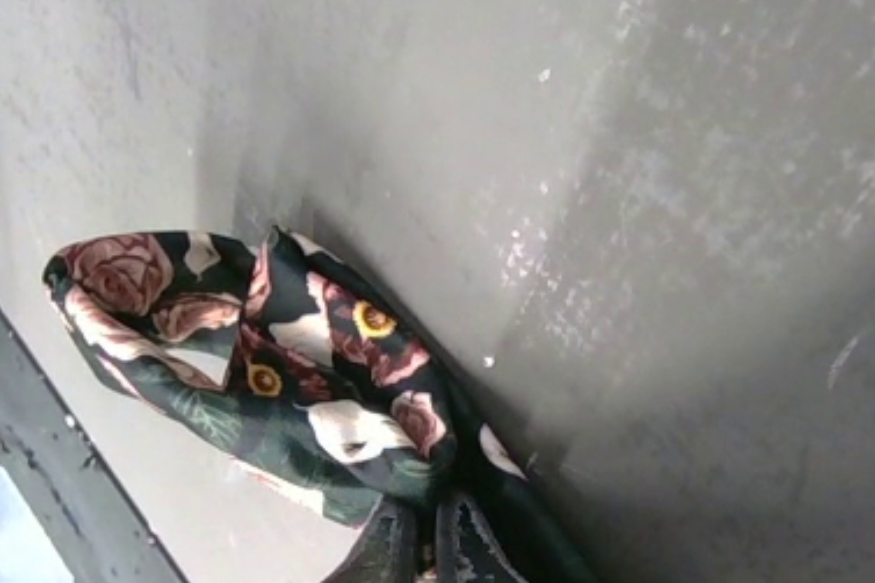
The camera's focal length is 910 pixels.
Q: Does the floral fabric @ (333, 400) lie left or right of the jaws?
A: left
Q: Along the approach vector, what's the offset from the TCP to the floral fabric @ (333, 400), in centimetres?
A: 0.7
